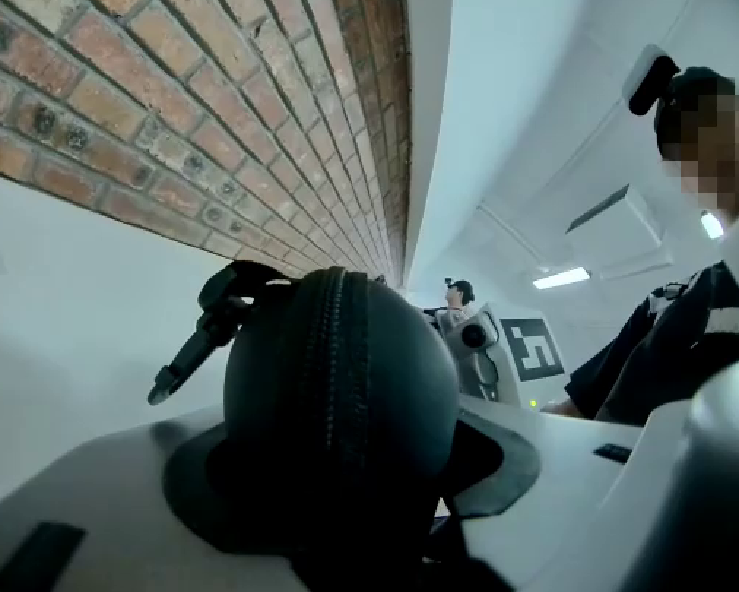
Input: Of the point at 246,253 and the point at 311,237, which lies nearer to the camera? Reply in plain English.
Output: The nearer one is the point at 246,253.
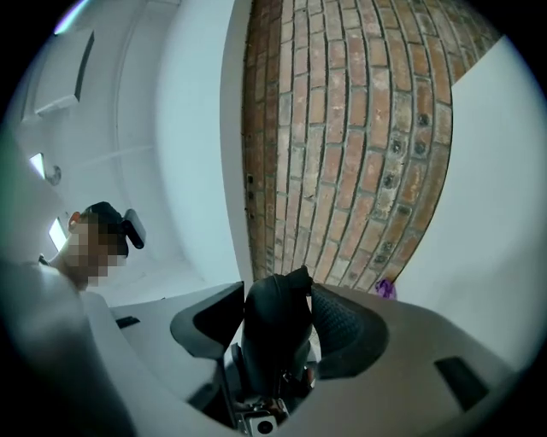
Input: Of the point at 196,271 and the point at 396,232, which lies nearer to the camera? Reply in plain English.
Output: The nearer one is the point at 396,232.
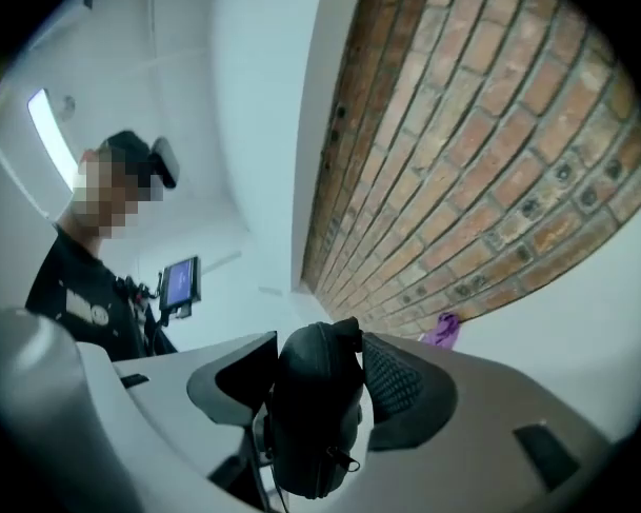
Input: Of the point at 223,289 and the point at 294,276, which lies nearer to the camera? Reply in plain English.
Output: The nearer one is the point at 294,276.
